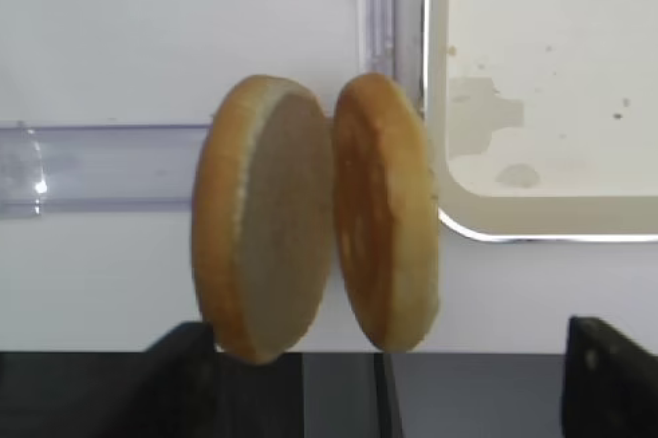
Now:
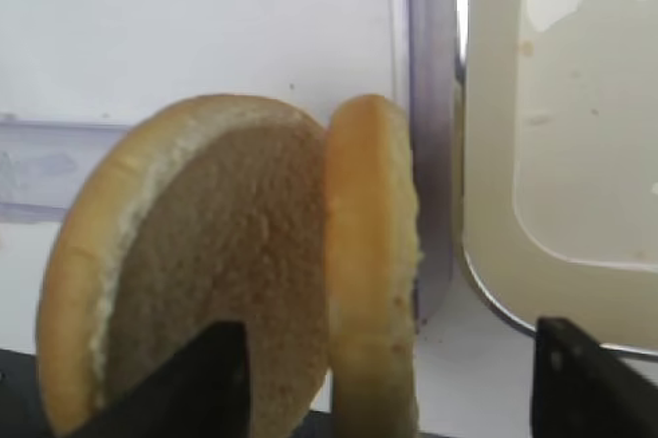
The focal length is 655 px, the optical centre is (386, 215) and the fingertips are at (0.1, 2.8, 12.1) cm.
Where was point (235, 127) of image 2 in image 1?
[289, 92]
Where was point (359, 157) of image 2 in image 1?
[387, 100]
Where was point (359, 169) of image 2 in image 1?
[391, 105]
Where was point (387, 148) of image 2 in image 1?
[401, 96]
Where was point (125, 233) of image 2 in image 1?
[251, 146]
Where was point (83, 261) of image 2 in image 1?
[228, 163]
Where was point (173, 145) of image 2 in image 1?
[264, 97]
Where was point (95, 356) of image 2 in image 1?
[235, 227]
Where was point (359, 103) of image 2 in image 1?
[369, 76]
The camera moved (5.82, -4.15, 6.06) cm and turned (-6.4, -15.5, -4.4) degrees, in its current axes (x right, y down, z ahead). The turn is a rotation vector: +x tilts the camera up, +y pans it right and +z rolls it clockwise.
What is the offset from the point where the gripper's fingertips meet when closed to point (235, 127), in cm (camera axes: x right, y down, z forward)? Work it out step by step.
Match in image 1: (289, 92)
Lens distortion: small
With the camera's turn undone = (289, 92) rotated by (6.4, 15.5, 4.4) degrees = (480, 14)
Parallax in x = 480 - 235 = 245 px
Pixels from centre = 480 - 386 = 94 px
Depth = (focal length * move right - pixels from centre * move ahead) / parallax = (655 * 5.82 - 94 * 6.06) / 245 = (3812.1 - 569.64) / 245 = 3242.46 / 245 = 13.2 cm
Right of the camera = (x - centre x) * depth / focal length = (235 - 386) * 13.2 / 655 = -3.0 cm
Down from the camera = (y - centre y) * depth / focal length = (127 - 215) * 13.2 / 655 = -1.8 cm
Offset = (right, down, depth) - fingertips = (-3.0, -1.8, 13.2) - (0.1, 2.8, 12.1) = (-3.1, -4.6, 1.1) cm
Between the fingers? no
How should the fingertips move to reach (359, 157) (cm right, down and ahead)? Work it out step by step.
Match in image 1: (387, 100)
Lens distortion: small
With the camera's turn undone = (387, 100) rotated by (6.4, 15.5, 4.4) degrees = (584, 24)
Parallax in x = 584 - 359 = 225 px
Pixels from centre = 584 - 386 = 198 px
Depth = (focal length * move right - pixels from centre * move ahead) / parallax = (655 * 5.82 - 198 * 6.06) / 225 = (3812.1 - 1199.88) / 225 = 2612.22 / 225 = 11.6 cm
Right of the camera = (x - centre x) * depth / focal length = (359 - 386) * 11.6 / 655 = -0.5 cm
Down from the camera = (y - centre y) * depth / focal length = (157 - 215) * 11.6 / 655 = -1.0 cm
Offset = (right, down, depth) - fingertips = (-0.5, -1.0, 11.6) - (0.1, 2.8, 12.1) = (-0.6, -3.8, -0.5) cm
Between the fingers? no
